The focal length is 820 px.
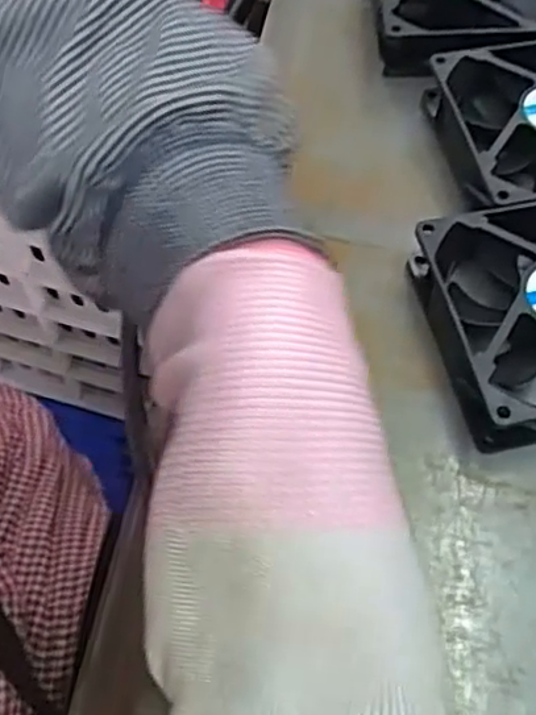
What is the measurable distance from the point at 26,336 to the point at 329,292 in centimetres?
55.2

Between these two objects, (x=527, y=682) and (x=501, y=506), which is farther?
(x=501, y=506)

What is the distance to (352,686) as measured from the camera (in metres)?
0.158

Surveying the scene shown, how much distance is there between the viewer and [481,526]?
11.22 inches

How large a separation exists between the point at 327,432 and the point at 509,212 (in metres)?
0.188

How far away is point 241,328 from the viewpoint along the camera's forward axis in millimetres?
174

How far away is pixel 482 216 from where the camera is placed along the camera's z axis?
32.4 cm

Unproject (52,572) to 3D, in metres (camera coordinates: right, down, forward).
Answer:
(-0.103, 0.102, 0.390)

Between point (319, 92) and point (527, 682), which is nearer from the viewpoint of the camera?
point (527, 682)

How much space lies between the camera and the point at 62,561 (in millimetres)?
399

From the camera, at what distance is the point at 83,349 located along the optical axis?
0.668 m

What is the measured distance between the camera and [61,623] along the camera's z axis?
0.375 m

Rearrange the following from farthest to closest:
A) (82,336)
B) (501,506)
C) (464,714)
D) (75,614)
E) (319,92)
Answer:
(82,336)
(319,92)
(75,614)
(501,506)
(464,714)

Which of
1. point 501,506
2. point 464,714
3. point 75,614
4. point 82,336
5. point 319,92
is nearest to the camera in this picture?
point 464,714

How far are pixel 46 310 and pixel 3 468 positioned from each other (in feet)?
0.793

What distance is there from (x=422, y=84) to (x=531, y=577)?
24.4cm

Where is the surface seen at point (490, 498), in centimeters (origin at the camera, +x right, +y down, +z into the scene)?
(7.9, 5.0, 29.1)

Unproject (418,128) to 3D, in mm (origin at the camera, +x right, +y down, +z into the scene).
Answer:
(73, -111, 395)

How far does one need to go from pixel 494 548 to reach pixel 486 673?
0.041 meters

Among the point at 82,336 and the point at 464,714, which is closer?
the point at 464,714

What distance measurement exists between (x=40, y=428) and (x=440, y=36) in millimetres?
299

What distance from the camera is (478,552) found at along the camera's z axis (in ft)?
0.919

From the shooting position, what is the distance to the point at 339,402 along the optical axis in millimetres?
181
